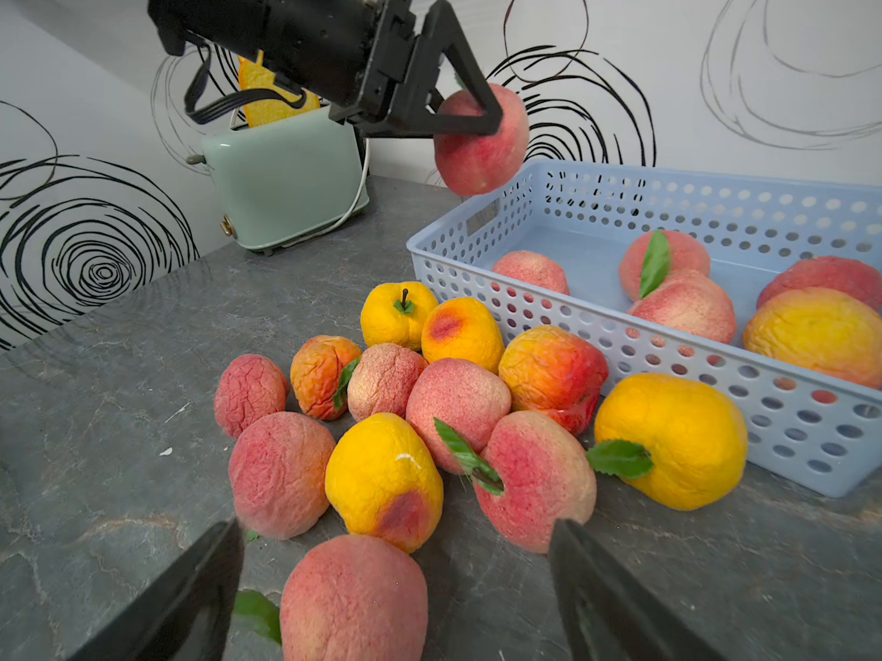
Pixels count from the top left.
Could you tell me how far to the left or right the orange peach near column 554, row 369 is from the fingers? Measure in cm.
The left/right gap between the gripper fingers and the orange peach near column 554, row 369 measures 10.0 cm right.

Could you tell me how far to the left or right the leaf near column 617, row 457 is from the fingers? Measure in cm.
The left/right gap between the gripper fingers and the leaf near column 617, row 457 measures 12.2 cm right.

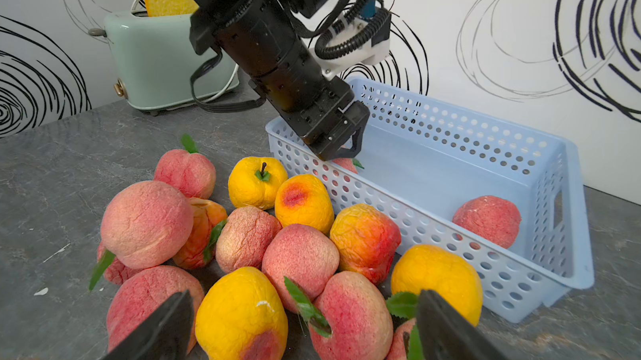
Could you tell me how far to the left or right the orange peach near column 364, row 234 is from the fingers? Measure in cm.
The left/right gap between the gripper fingers and the orange peach near column 364, row 234 measures 5.4 cm right.

Could you tell me how far to the left or right the blue basket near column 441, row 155 is from the fingers? Measure in cm.
The left/right gap between the gripper fingers and the blue basket measures 23.1 cm right.

